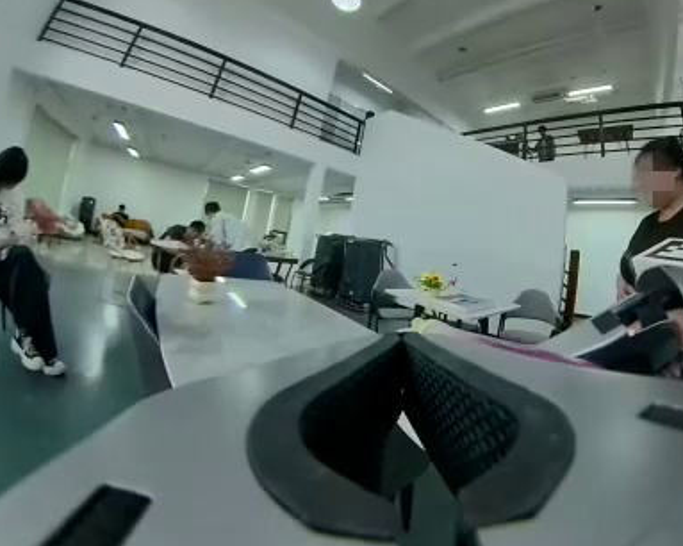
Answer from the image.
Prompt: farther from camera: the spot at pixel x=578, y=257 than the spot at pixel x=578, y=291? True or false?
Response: false

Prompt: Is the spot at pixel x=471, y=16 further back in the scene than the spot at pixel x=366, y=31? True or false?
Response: false

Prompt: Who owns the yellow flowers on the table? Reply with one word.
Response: Unknown

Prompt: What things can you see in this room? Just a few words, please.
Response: Tables, chairs, potted plants, people, railings, ceiling lights

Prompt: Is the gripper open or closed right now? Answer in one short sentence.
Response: The gripper looks closed or nearly closed, with its two fingers meeting at the tips.

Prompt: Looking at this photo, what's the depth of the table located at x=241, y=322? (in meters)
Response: 0.94 m

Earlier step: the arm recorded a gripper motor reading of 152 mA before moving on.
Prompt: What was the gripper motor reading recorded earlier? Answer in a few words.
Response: It was 152 mA

